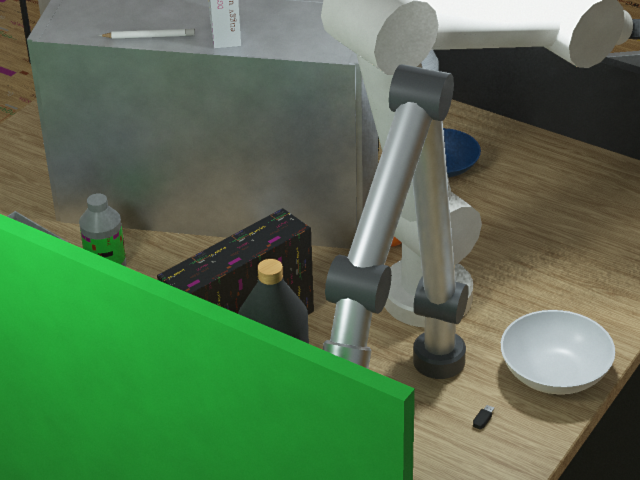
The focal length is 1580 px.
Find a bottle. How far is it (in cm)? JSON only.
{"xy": [102, 230], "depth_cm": 235.4}
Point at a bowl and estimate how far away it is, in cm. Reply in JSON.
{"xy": [557, 351], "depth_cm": 224.8}
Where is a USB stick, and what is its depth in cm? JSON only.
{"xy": [483, 417], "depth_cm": 214.1}
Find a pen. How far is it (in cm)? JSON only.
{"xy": [150, 33], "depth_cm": 230.4}
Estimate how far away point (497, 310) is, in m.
2.328
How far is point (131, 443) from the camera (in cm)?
181.8
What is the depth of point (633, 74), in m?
2.528
